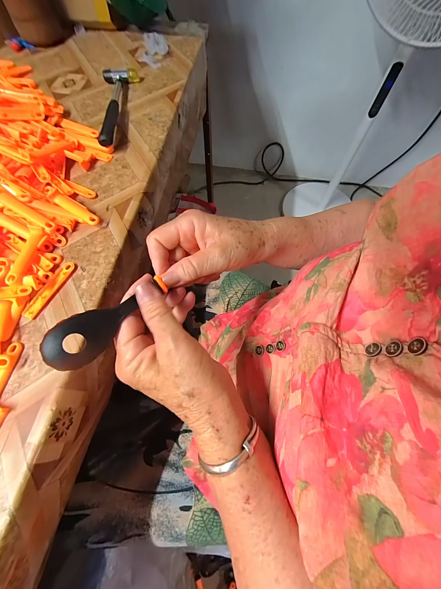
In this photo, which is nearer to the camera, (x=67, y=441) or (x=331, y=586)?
(x=331, y=586)

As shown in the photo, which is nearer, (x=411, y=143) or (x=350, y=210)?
(x=350, y=210)

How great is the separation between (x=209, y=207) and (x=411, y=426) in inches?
42.29

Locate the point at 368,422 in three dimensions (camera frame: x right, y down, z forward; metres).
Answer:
(0.091, 0.079, 0.144)

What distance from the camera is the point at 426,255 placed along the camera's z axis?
170 millimetres

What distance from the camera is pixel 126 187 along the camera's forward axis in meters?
0.347

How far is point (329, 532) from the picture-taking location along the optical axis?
0.128 m

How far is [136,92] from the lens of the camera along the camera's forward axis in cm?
46.1

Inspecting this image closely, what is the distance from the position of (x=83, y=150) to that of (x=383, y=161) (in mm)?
1364

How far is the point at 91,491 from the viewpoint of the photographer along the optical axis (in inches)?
13.48

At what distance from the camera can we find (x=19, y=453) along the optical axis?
0.215m

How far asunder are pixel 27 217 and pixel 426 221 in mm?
409

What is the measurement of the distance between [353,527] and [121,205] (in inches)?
15.28

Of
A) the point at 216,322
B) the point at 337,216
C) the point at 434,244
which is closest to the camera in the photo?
the point at 434,244

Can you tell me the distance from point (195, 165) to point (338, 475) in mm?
1818

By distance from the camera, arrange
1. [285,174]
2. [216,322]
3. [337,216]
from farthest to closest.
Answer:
[285,174], [216,322], [337,216]

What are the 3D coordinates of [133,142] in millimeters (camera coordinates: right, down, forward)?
(-145, -257, 395)

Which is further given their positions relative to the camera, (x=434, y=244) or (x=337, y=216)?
(x=337, y=216)

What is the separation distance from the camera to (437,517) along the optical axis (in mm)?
108

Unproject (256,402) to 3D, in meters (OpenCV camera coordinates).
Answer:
(0.037, 0.109, 0.238)

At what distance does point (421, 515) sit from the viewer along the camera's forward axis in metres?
0.113

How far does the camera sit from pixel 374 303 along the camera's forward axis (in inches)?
7.25

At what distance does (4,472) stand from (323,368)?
0.287 meters
